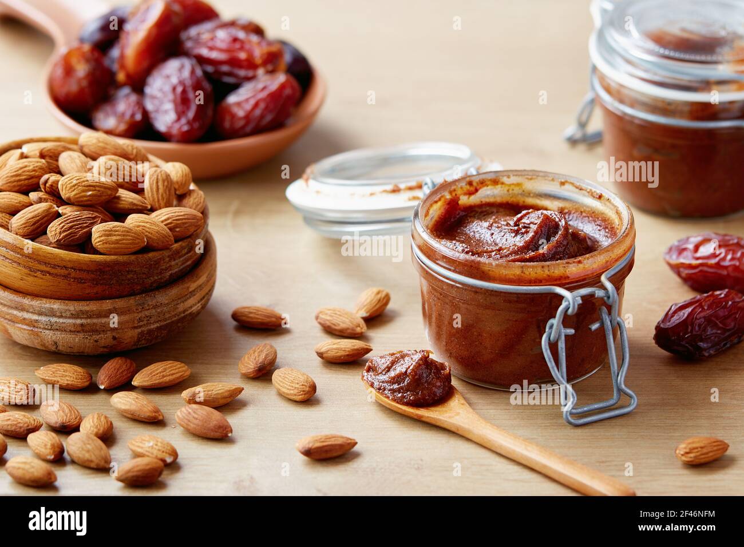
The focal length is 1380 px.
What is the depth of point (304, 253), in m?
0.631
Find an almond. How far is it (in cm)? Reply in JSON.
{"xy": [324, 446], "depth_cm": 49.3}
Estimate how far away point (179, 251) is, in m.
0.534
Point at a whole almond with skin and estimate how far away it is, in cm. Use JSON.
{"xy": [211, 393], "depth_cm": 51.9}
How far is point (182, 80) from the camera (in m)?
0.659
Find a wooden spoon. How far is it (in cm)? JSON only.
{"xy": [510, 445], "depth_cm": 49.2}
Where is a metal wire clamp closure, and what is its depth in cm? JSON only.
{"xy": [561, 335], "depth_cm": 49.5}
